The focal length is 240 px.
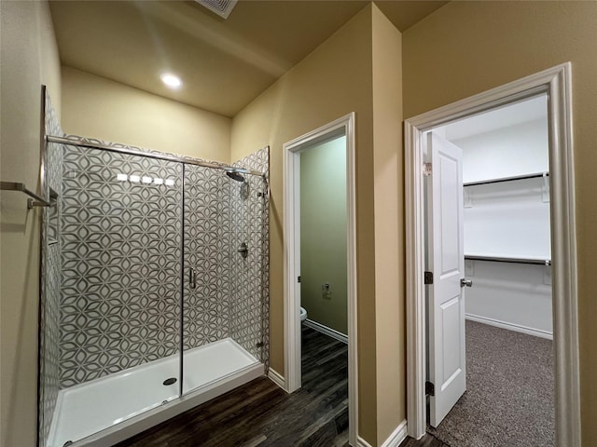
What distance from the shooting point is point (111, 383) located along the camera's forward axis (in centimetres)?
208

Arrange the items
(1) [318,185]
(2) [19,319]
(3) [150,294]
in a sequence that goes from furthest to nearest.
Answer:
(1) [318,185], (3) [150,294], (2) [19,319]

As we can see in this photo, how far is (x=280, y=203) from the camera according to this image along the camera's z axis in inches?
83.4

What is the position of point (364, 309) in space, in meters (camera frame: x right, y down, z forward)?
(0.40, 0.53, 1.44)

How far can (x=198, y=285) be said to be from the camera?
8.70 feet

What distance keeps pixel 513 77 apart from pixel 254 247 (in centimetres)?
221

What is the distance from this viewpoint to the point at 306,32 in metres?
1.63

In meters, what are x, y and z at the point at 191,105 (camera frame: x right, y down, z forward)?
(-1.20, -1.33, 2.65)

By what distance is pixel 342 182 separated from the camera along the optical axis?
2.89 metres

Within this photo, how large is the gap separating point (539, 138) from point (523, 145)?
17 cm

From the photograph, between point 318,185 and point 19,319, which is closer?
point 19,319

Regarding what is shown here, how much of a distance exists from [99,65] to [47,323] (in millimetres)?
2019

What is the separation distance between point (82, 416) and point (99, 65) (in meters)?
2.74

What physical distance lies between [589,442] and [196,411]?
7.30 feet

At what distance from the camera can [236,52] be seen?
182cm

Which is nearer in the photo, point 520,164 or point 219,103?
point 219,103

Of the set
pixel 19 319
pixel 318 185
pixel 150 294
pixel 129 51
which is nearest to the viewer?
pixel 19 319

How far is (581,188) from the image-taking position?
1.01 m

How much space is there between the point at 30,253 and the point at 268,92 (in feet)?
6.86

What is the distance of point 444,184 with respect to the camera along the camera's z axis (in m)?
1.75

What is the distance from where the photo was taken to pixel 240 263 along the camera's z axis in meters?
2.66

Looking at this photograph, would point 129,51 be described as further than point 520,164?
No

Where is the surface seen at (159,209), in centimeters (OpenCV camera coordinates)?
(-144, -14, 244)
